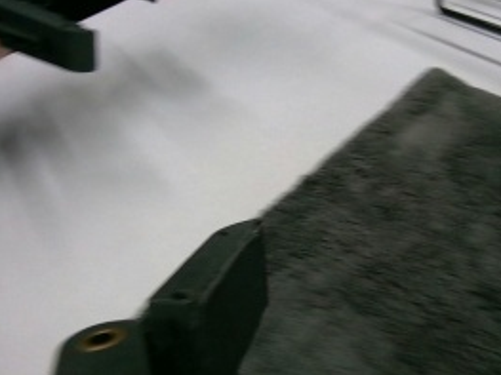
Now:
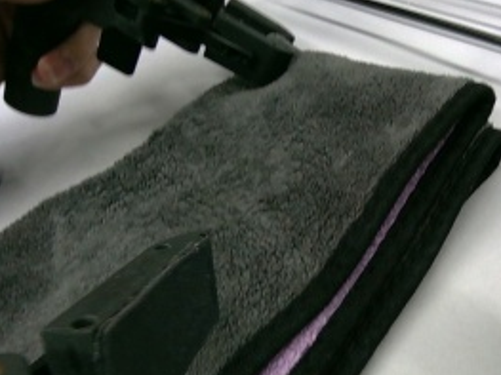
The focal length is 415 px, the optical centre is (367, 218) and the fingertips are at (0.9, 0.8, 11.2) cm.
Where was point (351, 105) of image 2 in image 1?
out of view
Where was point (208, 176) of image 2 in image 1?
[390, 246]
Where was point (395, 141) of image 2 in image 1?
out of view
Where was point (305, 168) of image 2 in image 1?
out of view
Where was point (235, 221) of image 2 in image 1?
[444, 317]
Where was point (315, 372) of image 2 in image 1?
out of view
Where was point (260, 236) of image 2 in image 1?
[484, 344]
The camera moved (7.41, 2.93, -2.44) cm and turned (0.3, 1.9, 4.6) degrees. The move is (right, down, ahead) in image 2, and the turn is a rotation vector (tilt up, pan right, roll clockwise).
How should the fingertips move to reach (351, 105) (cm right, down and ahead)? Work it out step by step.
Match in image 1: out of view, so can't triangulate
Depth by eye ≈ 17.9 cm
Right of the camera = (x − centre x) × depth ÷ focal length = (351 − 367) × 17.9 ÷ 415 = -0.7 cm
Down from the camera = (y − centre y) × depth ÷ focal length = (105 − 218) × 17.9 ÷ 415 = -4.9 cm
From the fingertips = (right, down, depth) − fingertips = (-0.7, -4.9, 17.9) − (0.9, 0.8, 11.2) = (-1.6, -5.7, 6.7) cm
Would the fingertips close on that exact spot? no
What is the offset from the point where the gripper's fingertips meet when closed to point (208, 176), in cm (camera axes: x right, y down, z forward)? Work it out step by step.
Match in image 1: (390, 246)
Lens distortion: small
Without the rotation = (390, 246) rotated by (-0.3, -1.9, -4.6) degrees = (378, 247)
Parallax in x = 378 − 208 = 170 px
Pixels from centre = 378 − 367 = 11 px
Depth = (focal length × move right − pixels from centre × move ahead) ÷ parallax = (415 × 7.41 − 11 × (-2.44)) ÷ 170 = (3075.15 − (-26.84)) ÷ 170 = 3101.99 ÷ 170 = 18.2 cm
Right of the camera = (x − centre x) × depth ÷ focal length = (208 − 367) × 18.2 ÷ 415 = -7.0 cm
Down from the camera = (y − centre y) × depth ÷ focal length = (176 − 218) × 18.2 ÷ 415 = -1.8 cm
From the fingertips = (right, down, depth) − fingertips = (-7.0, -1.8, 18.2) − (0.9, 0.8, 11.2) = (-7.9, -2.6, 7.0) cm
Would the fingertips close on that exact spot? no
